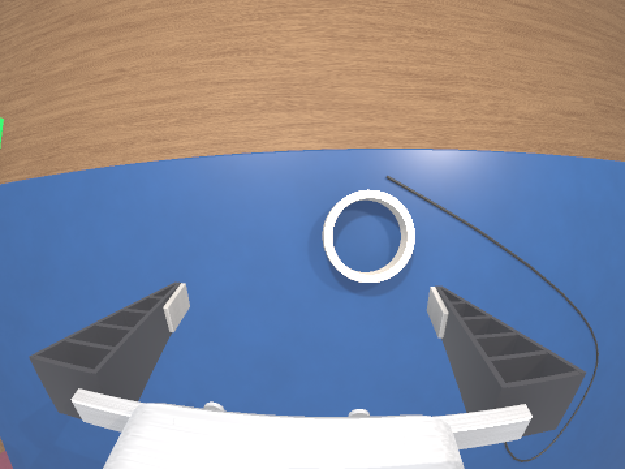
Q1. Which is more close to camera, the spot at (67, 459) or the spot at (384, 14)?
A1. spot at (67, 459)

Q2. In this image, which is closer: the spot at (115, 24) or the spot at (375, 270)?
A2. spot at (375, 270)

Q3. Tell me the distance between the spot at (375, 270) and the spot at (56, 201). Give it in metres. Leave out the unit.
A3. 0.388

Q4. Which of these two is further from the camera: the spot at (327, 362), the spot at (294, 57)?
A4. spot at (294, 57)

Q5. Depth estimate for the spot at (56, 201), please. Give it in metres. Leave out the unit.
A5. 0.353

